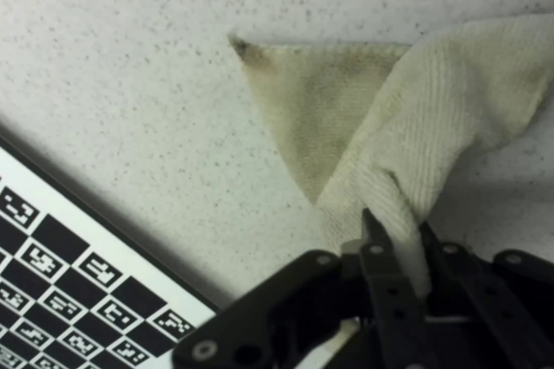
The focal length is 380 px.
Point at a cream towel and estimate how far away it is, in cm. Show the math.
Pixel: (426, 117)
Edge pixels: (404, 44), (421, 295)
Span in the image = √((421 - 404)² + (295 - 44)²) = 252 px
True span ≈ 10.2 cm
Distance = focal length · true span / span in the image = 380 · 10.2 / 252 = 15.4 cm
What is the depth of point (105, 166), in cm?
21.8
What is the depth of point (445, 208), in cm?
20.1
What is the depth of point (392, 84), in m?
0.161
